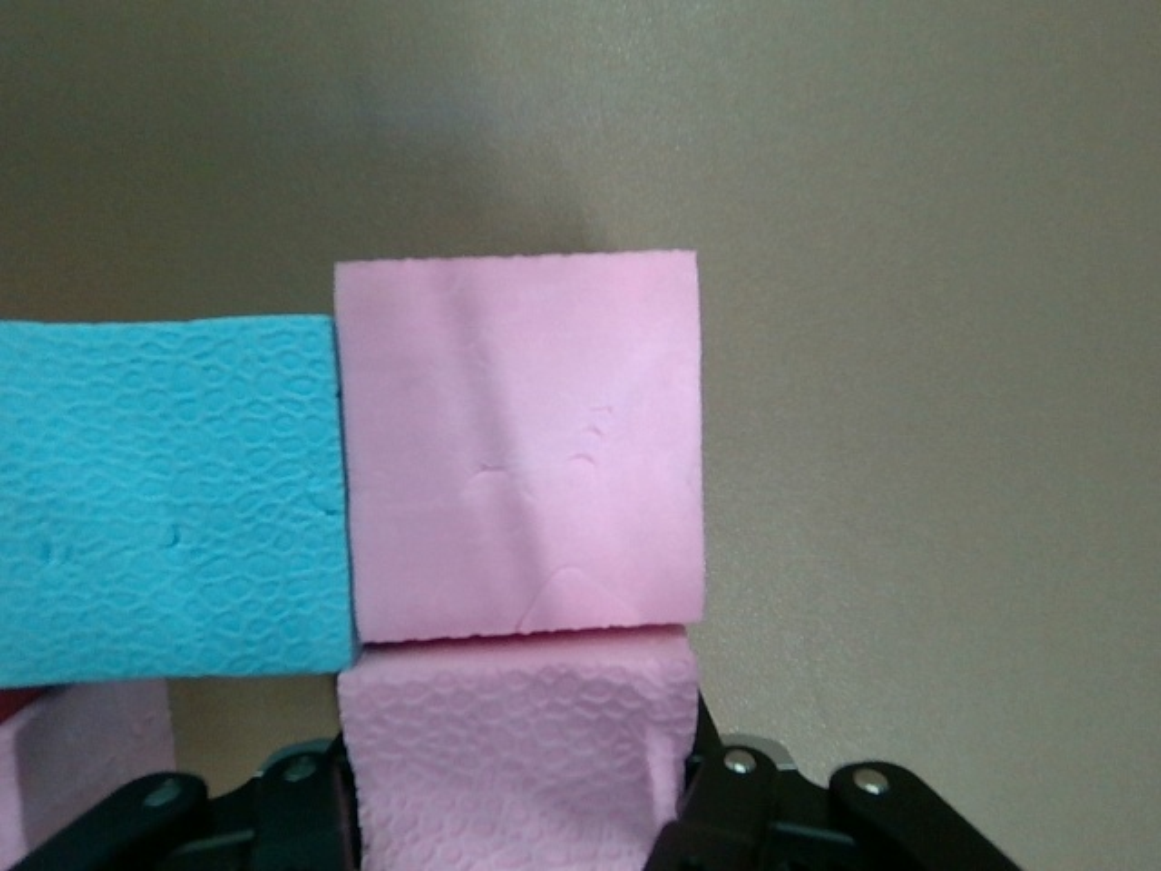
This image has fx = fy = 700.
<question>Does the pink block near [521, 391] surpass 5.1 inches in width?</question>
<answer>No.</answer>
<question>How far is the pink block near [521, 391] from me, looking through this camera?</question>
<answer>4.4 inches.</answer>
